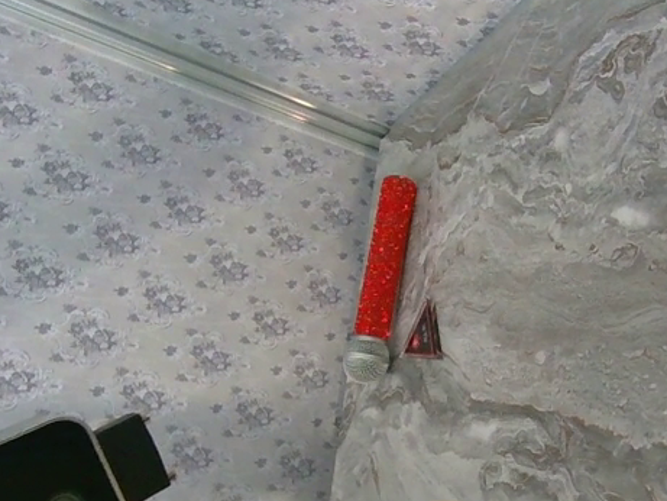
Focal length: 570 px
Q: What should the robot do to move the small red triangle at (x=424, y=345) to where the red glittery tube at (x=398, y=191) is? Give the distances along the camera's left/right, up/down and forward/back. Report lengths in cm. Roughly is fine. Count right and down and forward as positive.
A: -3, -17, 8
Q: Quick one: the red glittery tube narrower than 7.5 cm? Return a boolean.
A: true
